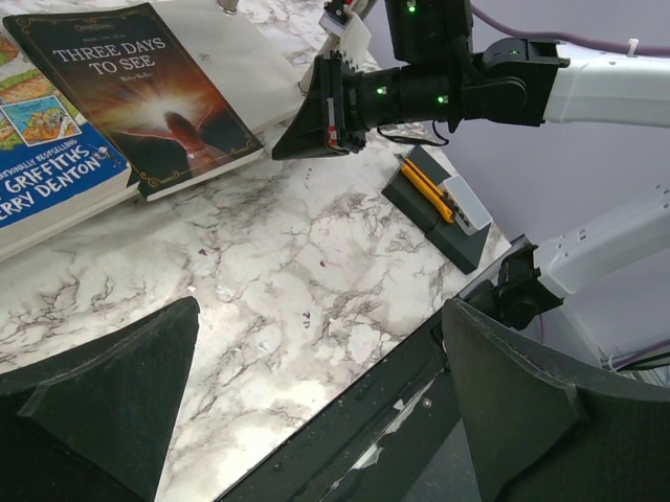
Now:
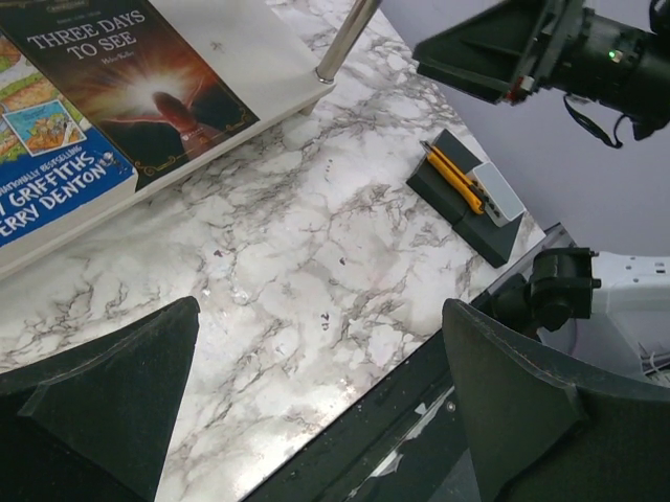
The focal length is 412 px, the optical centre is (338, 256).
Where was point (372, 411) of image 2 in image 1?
[352, 406]
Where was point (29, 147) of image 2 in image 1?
[25, 138]
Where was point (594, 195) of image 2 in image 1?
[554, 207]
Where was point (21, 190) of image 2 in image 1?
[17, 178]
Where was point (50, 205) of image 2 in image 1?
[45, 193]
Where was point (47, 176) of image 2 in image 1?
[43, 165]
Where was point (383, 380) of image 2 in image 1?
[363, 376]
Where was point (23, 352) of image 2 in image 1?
[7, 342]
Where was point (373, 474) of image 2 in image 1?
[354, 466]
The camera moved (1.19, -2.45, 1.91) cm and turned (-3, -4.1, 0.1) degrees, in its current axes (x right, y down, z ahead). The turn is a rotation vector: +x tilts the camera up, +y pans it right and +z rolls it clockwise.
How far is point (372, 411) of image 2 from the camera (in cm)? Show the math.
Match in image 1: (352, 406)
Lens distortion: small
Without the rotation = (352, 406) rotated by (3, 4.1, -0.1) degrees = (381, 383)
Shift in y = 383 - 411 = -28 px
Pixels from centre = 383 - 256 = 127 px
Depth = (focal length · move down - pixels from centre · move ahead) / shift = (412 · (-2.45) - 127 · 1.91) / (-28) = (-1009.4 - 242.57) / (-28) = -1251.97 / (-28) = 44.7 cm
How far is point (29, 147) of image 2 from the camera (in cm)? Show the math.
Match in image 1: (25, 138)
Lens distortion: small
Without the rotation = (25, 138) rotated by (3, 4.1, -0.1) degrees = (64, 121)
Shift in x = 64 - 29 = 35 px
Pixels from centre = 64 - 338 = -274 px
Depth = (focal length · move right - pixels from centre · move ahead) / shift = (412 · 1.19 - (-274) · 1.91) / 35 = (490.28 - (-523.34)) / 35 = 1013.62 / 35 = 29.0 cm
